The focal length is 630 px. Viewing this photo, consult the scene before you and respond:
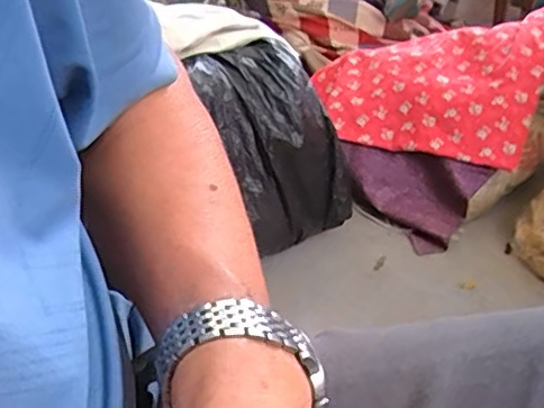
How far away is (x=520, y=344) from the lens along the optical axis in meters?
0.327

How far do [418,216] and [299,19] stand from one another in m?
0.705

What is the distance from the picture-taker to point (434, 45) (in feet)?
4.104

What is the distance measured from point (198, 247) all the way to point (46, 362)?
78 millimetres

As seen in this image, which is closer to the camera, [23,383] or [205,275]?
[23,383]

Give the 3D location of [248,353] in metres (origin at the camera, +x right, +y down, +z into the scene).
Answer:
(-0.008, 0.055, 0.233)

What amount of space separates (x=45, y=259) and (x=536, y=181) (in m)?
1.105

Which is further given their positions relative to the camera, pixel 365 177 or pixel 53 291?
pixel 365 177

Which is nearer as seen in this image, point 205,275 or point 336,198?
point 205,275

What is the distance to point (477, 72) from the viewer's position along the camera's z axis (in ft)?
3.781

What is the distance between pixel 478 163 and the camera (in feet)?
3.665

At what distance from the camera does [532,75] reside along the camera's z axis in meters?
1.113

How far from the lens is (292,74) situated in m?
0.969

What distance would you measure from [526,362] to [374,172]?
87.2cm

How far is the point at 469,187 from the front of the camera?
43.59 inches

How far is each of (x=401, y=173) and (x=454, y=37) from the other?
304mm

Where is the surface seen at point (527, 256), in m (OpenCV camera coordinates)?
(0.443, 0.091, 1.057)

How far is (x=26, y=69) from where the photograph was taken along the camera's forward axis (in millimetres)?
212

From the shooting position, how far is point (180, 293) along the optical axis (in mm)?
253

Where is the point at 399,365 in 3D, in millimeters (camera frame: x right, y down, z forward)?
(69, 87, 334)

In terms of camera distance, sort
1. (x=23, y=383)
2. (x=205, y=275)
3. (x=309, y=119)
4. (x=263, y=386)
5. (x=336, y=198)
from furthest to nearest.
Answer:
(x=336, y=198) > (x=309, y=119) > (x=205, y=275) > (x=263, y=386) > (x=23, y=383)

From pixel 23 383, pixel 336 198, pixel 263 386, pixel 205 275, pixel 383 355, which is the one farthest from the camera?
pixel 336 198

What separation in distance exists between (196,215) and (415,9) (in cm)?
156.8
